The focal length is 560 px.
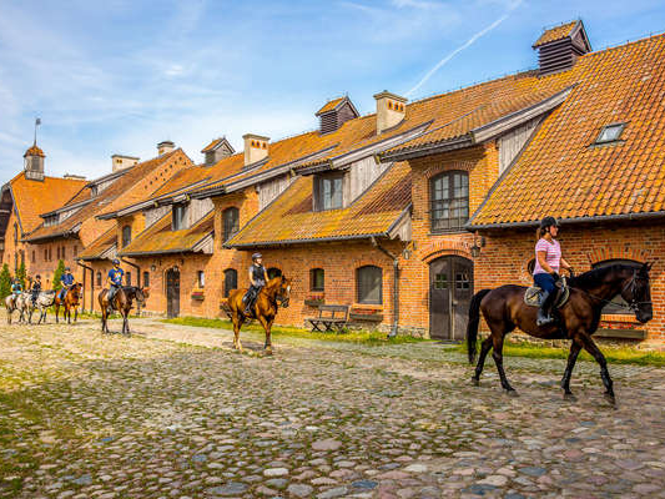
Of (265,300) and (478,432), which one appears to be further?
(265,300)

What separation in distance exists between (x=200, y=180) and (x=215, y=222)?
23.3ft

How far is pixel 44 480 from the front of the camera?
486 cm

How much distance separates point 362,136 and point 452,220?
28.1ft

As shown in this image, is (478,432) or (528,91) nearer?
(478,432)

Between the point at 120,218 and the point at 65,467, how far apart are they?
2804 centimetres

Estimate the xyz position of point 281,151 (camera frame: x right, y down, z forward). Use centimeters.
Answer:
(-250, -479, 2763)

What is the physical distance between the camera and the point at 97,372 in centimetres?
1060

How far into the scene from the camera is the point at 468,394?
26.9 ft

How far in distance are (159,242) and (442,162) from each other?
1624cm

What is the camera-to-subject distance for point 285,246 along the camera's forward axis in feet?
65.8

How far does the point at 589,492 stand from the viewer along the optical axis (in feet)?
14.4

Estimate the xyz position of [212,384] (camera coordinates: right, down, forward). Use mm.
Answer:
(-1969, 2227, 9305)

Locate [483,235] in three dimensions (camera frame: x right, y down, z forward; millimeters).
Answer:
(3740, -355, 13956)

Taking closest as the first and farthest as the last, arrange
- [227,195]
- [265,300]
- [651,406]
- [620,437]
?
[620,437], [651,406], [265,300], [227,195]

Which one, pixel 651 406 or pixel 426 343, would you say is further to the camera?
pixel 426 343

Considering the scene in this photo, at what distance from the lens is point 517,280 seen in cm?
1348

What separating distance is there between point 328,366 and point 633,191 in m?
7.19

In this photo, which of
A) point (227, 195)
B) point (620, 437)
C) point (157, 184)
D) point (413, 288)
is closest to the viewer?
point (620, 437)

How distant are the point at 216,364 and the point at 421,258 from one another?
6.82m

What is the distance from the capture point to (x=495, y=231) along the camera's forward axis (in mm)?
13626

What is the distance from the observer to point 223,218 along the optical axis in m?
23.8

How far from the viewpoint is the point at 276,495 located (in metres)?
4.42
